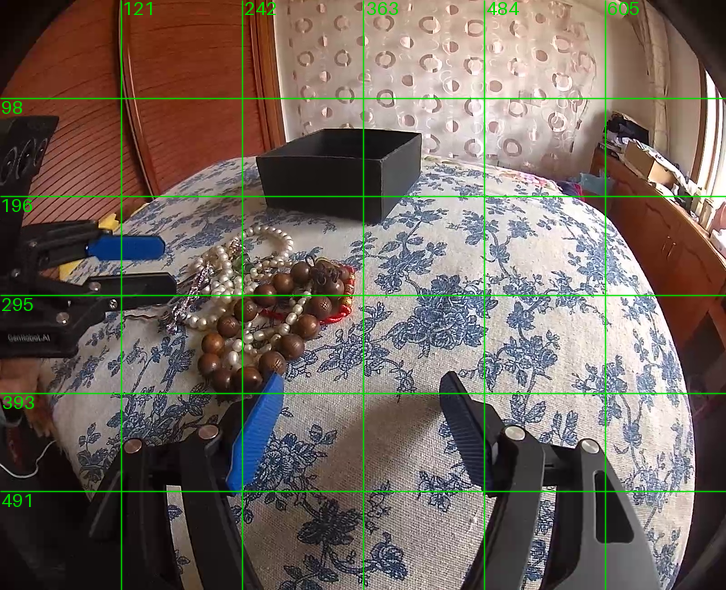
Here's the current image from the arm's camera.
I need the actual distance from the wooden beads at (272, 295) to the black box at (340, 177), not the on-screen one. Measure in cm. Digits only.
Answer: 11.7
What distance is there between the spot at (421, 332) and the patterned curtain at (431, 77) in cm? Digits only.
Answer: 209.2
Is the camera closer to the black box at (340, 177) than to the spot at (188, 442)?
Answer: no
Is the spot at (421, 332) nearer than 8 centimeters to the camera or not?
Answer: no
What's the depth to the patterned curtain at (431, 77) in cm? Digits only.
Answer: 141.4
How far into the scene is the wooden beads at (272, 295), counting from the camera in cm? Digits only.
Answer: 15.3
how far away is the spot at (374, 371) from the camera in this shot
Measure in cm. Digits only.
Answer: 13.4
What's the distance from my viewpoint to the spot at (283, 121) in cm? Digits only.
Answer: 194.8
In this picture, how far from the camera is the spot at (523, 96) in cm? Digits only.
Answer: 125.7
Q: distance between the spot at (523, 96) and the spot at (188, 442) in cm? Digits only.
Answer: 221.7
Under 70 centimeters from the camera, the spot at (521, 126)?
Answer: no
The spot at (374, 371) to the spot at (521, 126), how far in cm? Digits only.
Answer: 213.7
